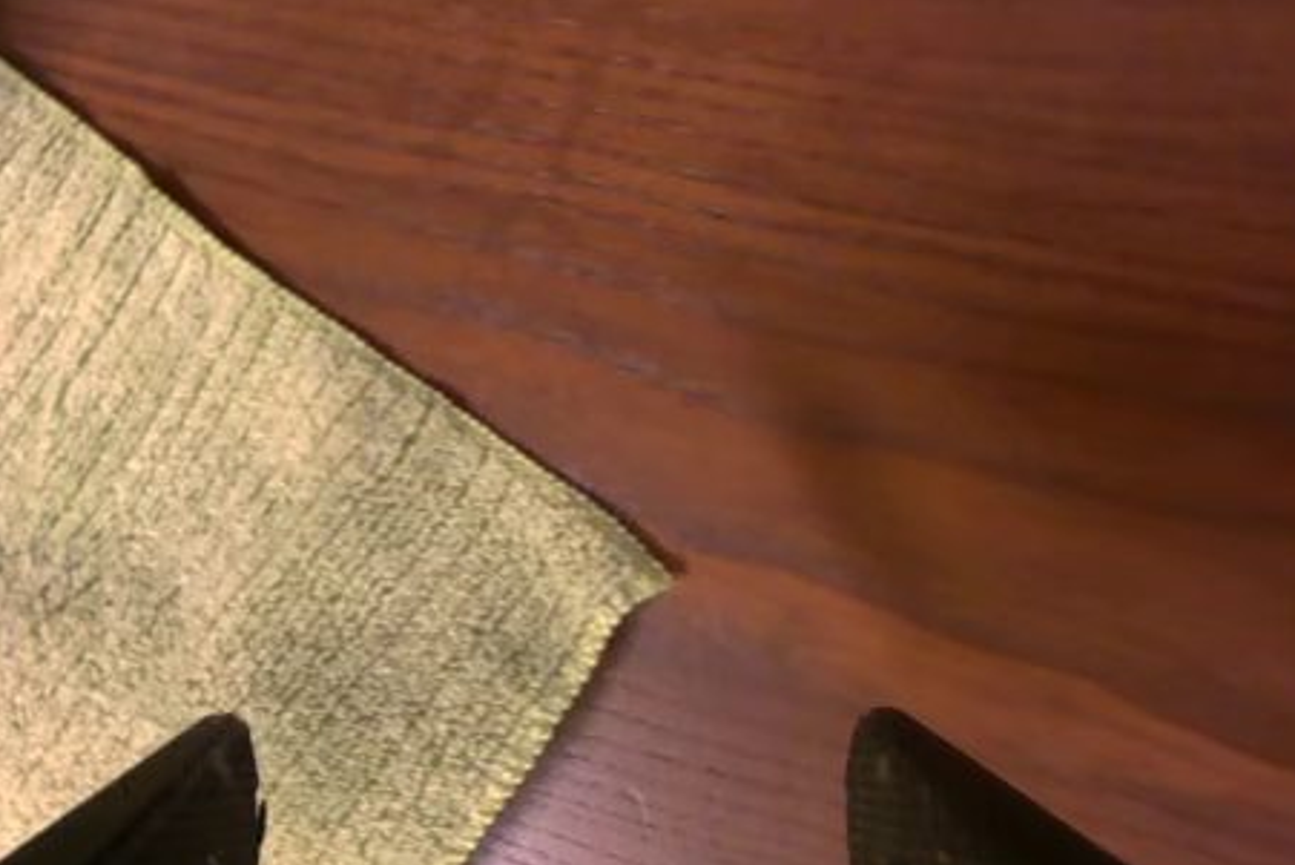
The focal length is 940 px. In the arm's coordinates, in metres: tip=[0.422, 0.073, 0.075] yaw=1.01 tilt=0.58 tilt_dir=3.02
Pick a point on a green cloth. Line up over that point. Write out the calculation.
Green cloth: pixel (61, 507)
Going straight down, the gripper lands at: (665, 668)
Error right in the picture: about -0.138 m
Error up in the picture: about 0.031 m
Picture right, in the arm's axes = (cos(yaw), sin(yaw)) = (cos(1.01), sin(1.01)) = (0.532, 0.847)
Picture up, in the arm's axes = (-sin(yaw), cos(yaw)) = (-0.847, 0.532)
Move = error right * picture right + error up * picture up = -0.138 * (0.532, 0.847) + 0.031 * (-0.847, 0.532) = (-0.100, -0.100) m
Target = tip + move = (0.422, 0.073) + (-0.100, -0.100) = (0.322, -0.027) m
Distance to move = sqrt((-0.100)^2 + (-0.100)^2) = 0.141 m
Lined up already (within 0.02 m)? 0.141 >= 0.02, so no
